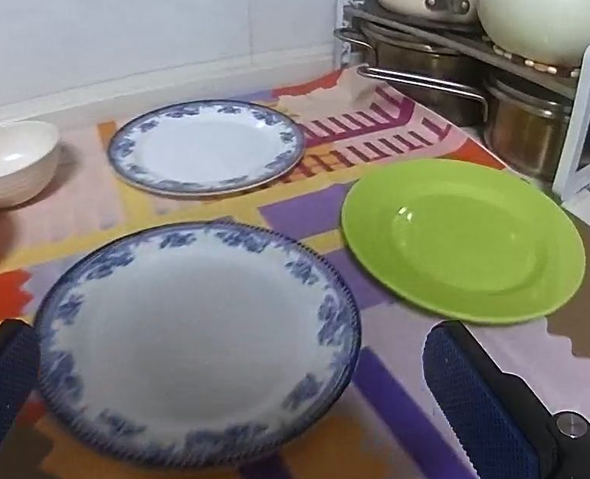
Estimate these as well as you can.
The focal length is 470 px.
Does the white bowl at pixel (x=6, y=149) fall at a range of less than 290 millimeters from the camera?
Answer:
no
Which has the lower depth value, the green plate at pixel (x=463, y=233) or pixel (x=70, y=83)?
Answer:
green plate at pixel (x=463, y=233)
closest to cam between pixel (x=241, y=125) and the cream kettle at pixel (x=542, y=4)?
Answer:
cream kettle at pixel (x=542, y=4)
